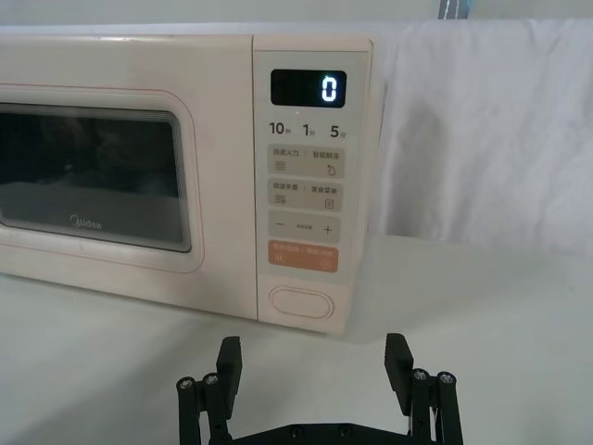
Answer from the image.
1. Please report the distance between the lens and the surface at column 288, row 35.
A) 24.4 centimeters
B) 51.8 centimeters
A
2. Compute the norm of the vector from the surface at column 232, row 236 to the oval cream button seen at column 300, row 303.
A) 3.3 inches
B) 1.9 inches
A
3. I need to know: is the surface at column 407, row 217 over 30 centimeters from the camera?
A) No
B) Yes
B
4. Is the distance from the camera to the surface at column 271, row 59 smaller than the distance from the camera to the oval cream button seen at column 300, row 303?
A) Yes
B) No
A
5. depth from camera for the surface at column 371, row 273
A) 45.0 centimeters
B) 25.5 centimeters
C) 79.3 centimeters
A
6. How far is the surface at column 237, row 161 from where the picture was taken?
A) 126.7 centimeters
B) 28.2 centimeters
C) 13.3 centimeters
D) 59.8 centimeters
B
